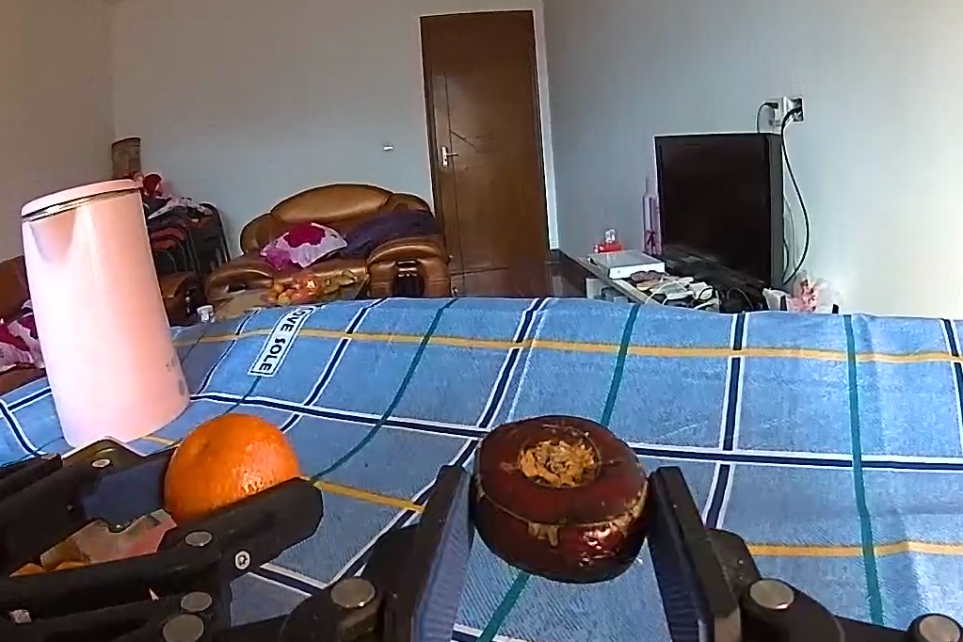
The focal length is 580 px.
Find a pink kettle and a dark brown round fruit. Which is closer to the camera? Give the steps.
Pink kettle: at (96, 298), depth ~ 35.4 cm
Dark brown round fruit: at (556, 489), depth ~ 10.8 cm
Compare the depths: 10.8 < 35.4
Closer to the camera: dark brown round fruit
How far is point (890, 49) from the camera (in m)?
1.08
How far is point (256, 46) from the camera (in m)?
3.50
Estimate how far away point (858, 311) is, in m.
1.40
